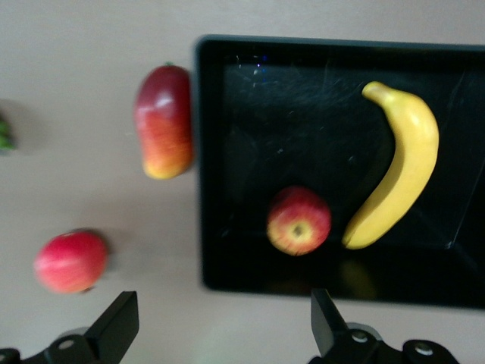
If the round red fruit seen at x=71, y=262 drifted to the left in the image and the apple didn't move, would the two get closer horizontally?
No
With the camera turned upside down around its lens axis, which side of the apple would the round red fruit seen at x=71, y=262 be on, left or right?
Right
